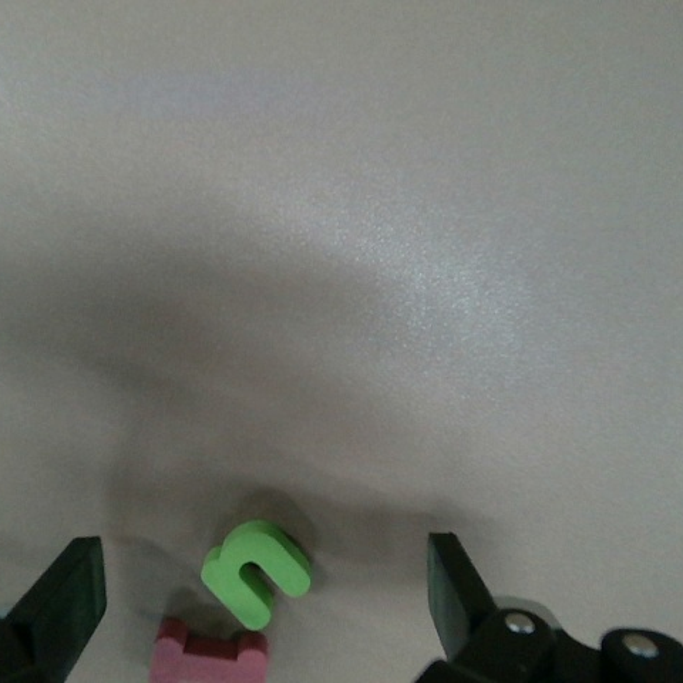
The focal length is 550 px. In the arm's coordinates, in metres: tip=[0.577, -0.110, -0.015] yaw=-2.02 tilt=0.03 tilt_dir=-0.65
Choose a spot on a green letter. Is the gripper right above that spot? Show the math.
Green letter: pixel (255, 572)
Where the gripper would land: (267, 544)
Gap right in the image ≈ -0.002 m
Gap up in the image ≈ -0.002 m
Image right, in the arm's axes = (cos(yaw), sin(yaw)) = (cos(-2.02), sin(-2.02)) = (-0.434, -0.901)
Image up, in the arm's axes = (-sin(yaw), cos(yaw)) = (0.901, -0.434)
Move = gap right × image right + gap up × image up = -0.002 × (-0.434, -0.901) + (-0.002) × (0.901, -0.434) = (-0.001, 0.003) m
New position = tip + move = (0.577, -0.110) + (-0.001, 0.003) = (0.576, -0.107) m
Distance to move = √((-0.001)² + 0.003²) = 0.003 m
Lined up (within 0.02 m)? 0.003 < 0.02, so yes
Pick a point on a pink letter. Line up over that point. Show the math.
Pink letter: pixel (212, 658)
Where the gripper would land: (267, 544)
Gap right in the image ≈ -0.014 m
Gap up in the image ≈ -0.023 m
Image right, in the arm's axes = (cos(yaw), sin(yaw)) = (cos(-2.02), sin(-2.02)) = (-0.434, -0.901)
Image up, in the arm's axes = (-sin(yaw), cos(yaw)) = (0.901, -0.434)
Move = gap right × image right + gap up × image up = -0.014 × (-0.434, -0.901) + (-0.023) × (0.901, -0.434) = (-0.015, 0.023) m
New position = tip + move = (0.577, -0.110) + (-0.015, 0.023) = (0.562, -0.087) m
Distance to move = √((-0.015)² + 0.023²) = 0.027 m
Already lined up (within 0.02 m)? 0.027 ≥ 0.02, so no
